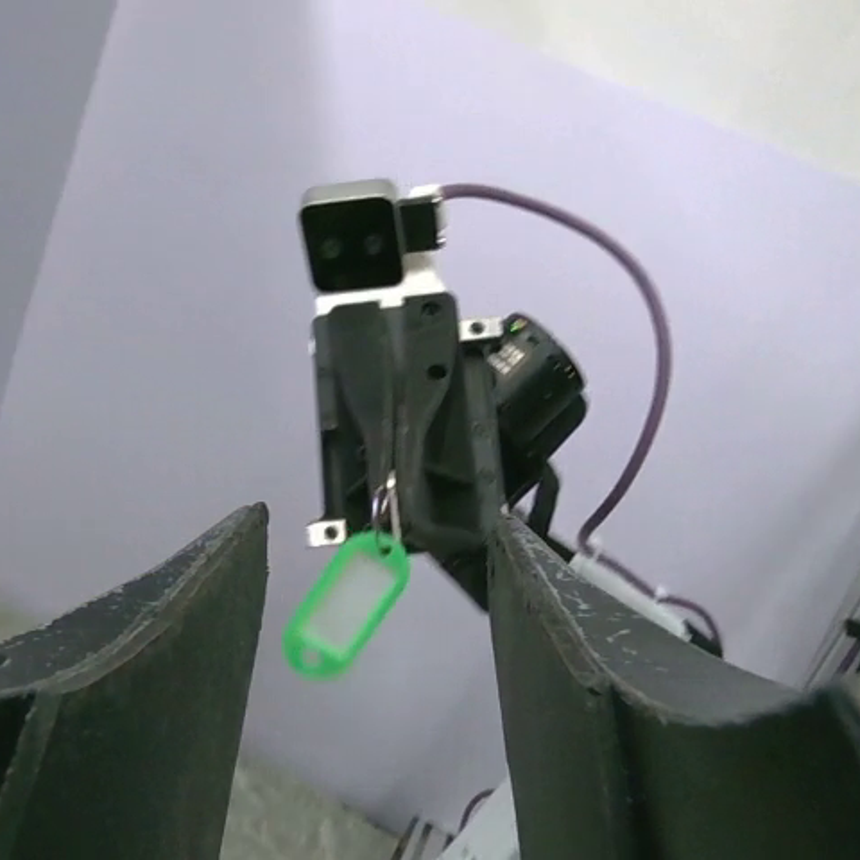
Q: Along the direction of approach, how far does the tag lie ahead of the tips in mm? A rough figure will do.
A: 19 millimeters
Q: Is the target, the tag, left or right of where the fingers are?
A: left
